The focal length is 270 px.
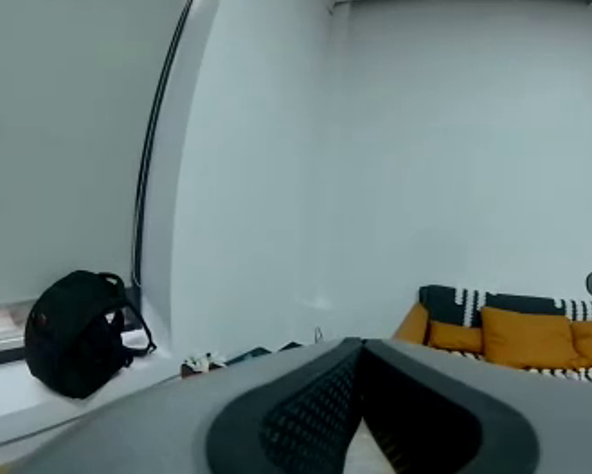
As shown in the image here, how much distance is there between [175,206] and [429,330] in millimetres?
1353

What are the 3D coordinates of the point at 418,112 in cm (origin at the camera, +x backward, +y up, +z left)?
(-148.7, 78.7, -75.2)

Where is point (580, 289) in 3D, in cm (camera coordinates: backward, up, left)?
(-104.0, -35.6, -159.2)

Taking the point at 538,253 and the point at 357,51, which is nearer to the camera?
the point at 538,253

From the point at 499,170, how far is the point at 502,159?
0.070m

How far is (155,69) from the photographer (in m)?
1.051

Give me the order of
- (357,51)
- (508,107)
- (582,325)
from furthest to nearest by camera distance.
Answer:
(357,51)
(508,107)
(582,325)

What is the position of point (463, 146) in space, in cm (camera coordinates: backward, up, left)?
(-136.1, 53.3, -98.3)

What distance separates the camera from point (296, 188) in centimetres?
170.0

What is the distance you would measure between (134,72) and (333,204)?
133.6 centimetres

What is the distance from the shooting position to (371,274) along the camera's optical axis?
170.0 cm

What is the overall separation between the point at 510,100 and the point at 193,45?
174.5 cm

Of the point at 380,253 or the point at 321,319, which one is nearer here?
the point at 380,253

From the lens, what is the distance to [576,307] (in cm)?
101.6

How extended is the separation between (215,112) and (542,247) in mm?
1846

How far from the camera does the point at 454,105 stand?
1366mm

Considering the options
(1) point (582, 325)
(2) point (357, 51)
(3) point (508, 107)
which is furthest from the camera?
(2) point (357, 51)

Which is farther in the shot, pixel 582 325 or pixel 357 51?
pixel 357 51

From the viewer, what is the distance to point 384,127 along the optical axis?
5.270 feet

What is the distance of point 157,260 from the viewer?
1119 mm

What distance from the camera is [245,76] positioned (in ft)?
3.912

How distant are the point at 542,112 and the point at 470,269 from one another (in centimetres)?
106.7

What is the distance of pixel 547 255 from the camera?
114.3 centimetres
